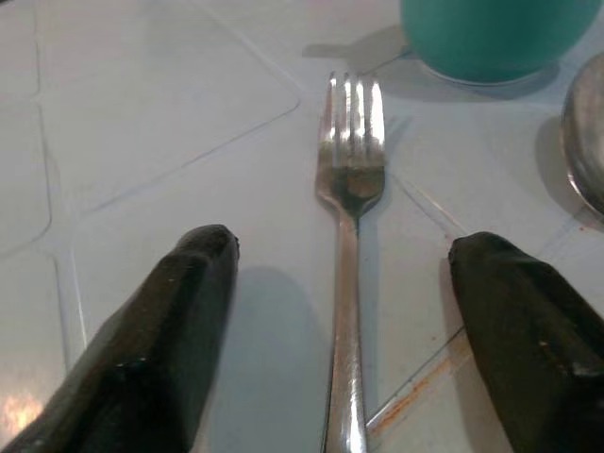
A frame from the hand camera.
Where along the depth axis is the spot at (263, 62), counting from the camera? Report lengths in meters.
0.195 meters
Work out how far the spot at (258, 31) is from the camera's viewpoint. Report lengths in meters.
0.223 meters
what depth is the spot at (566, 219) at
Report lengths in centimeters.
11.4 centimeters
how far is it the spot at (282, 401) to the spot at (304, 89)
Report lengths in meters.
0.131 meters
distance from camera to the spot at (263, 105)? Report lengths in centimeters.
16.6 centimeters
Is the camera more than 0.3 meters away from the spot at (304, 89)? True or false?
false
